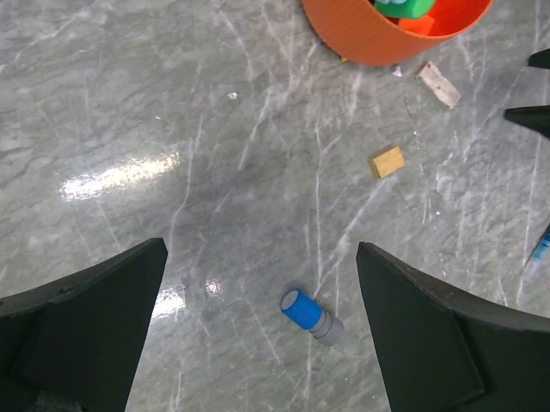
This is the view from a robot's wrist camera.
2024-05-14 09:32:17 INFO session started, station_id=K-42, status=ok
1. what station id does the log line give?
the station id in the log line is K-42.
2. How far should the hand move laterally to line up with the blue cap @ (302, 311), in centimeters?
Best guess: 3.2 centimeters to the right.
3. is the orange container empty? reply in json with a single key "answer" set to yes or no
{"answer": "no"}
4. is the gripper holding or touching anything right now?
no, the gripper looks empty, with its fingers open.
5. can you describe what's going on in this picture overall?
it's a view looking down at a shiny grey marble-patterned surface, with dark gripper fingers coming in from the bottom corners. an orange container with colourful things in it sits at the top, and a few small items are scattered around, including a blue and grey cylindrical piece and a small tan block.
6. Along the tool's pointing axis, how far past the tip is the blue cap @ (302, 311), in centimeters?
Close to 4.3 centimeters.
